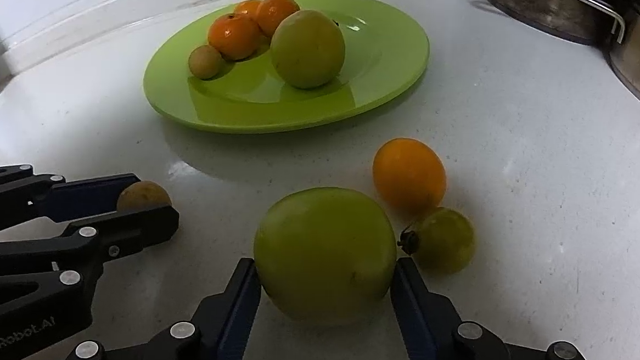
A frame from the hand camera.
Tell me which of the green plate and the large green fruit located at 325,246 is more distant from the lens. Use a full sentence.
Comparing the green plate with the large green fruit located at 325,246, the object at greater depth is the green plate.
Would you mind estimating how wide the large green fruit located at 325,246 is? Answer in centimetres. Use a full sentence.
The span of the large green fruit located at 325,246 from edge to edge is 4.6 centimeters.
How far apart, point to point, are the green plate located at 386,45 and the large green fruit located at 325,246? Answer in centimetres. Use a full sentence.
The large green fruit located at 325,246 lies at a distance from the green plate located at 386,45 of about 19.5 centimeters.
